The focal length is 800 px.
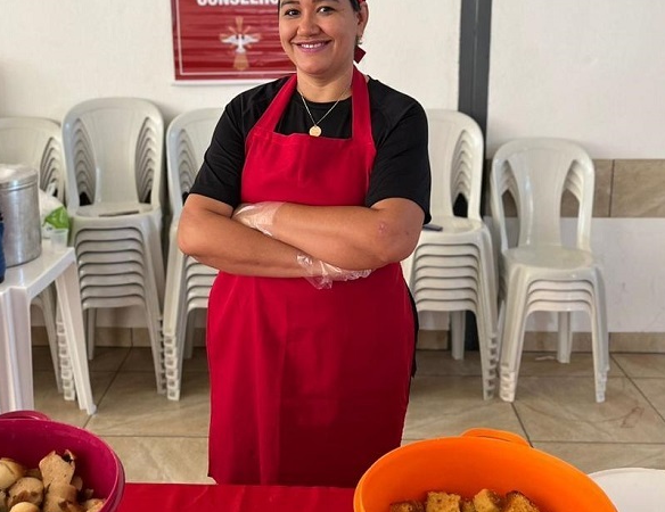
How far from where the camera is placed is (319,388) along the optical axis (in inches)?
68.9

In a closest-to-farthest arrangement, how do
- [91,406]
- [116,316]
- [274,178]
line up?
1. [274,178]
2. [91,406]
3. [116,316]

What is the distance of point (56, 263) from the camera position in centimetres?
273

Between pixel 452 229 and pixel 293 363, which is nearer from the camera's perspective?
pixel 293 363

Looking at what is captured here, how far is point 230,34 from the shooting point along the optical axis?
3.81m

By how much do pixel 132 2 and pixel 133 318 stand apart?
5.11ft

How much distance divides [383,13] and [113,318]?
203 centimetres

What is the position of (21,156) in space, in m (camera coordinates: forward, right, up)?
(3.86, -1.52, 0.49)

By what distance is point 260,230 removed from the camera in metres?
1.72

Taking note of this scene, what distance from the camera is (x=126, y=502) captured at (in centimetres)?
120

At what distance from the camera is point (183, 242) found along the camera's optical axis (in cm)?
174

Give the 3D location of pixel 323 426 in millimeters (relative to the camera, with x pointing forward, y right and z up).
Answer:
(1769, -19, -376)

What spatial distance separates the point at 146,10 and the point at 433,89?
1.43 m

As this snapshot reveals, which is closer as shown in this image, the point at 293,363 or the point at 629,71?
the point at 293,363

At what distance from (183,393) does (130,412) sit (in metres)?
0.28

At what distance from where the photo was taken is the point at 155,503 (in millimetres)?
1199

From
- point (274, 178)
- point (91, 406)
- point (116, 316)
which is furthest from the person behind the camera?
point (116, 316)

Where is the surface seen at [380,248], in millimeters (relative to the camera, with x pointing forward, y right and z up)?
(1623, 98, 15)

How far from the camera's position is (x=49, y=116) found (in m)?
3.91

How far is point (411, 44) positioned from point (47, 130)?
1.81 meters

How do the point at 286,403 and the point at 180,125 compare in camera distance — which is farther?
the point at 180,125

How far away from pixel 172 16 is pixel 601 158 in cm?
217

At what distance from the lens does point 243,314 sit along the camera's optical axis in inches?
69.4
